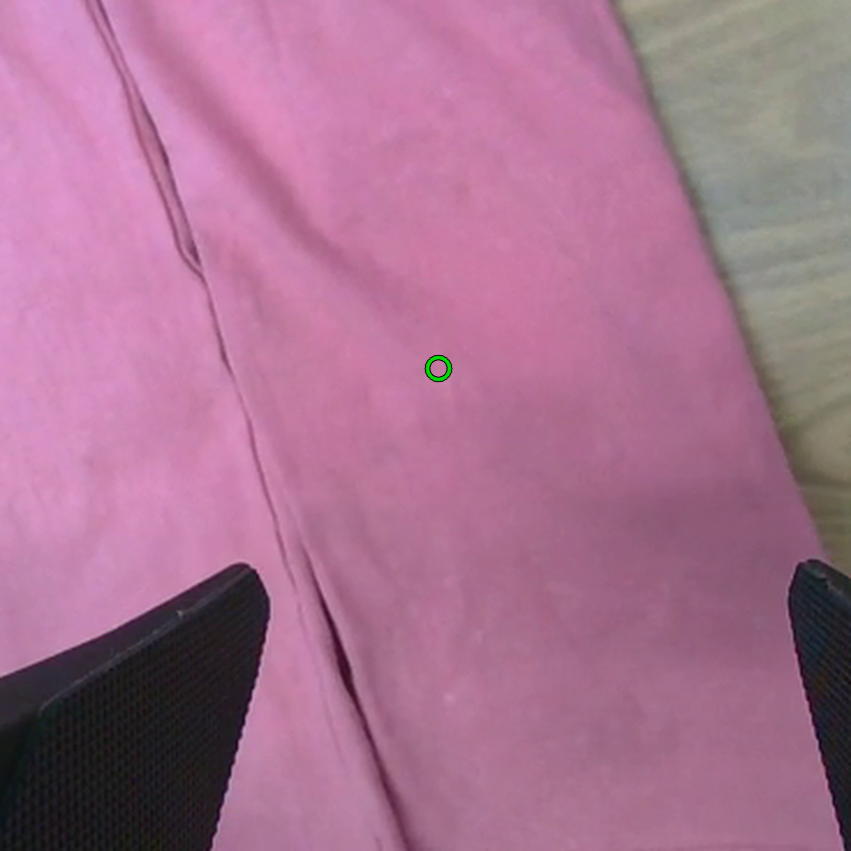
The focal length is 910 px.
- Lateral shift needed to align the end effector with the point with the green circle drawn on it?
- It's 0.9 inches to the left.
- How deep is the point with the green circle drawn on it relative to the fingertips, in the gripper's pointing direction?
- 3.3 inches.
